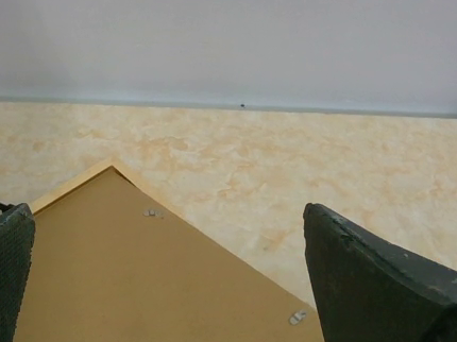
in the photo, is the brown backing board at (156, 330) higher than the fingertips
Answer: no
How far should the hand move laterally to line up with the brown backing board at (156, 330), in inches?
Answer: 0.5 to the left
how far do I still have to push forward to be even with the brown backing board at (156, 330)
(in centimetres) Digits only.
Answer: 8.8
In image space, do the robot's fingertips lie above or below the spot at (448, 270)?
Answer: above
